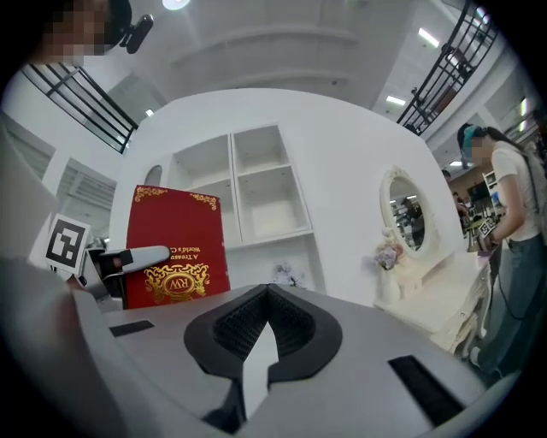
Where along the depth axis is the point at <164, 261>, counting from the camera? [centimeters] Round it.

17 cm

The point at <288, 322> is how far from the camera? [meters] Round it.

0.08 m

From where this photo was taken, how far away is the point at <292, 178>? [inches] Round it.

23 in

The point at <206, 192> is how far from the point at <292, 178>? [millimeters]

457 mm

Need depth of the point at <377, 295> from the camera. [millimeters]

587 mm

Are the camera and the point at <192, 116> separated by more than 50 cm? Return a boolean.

True

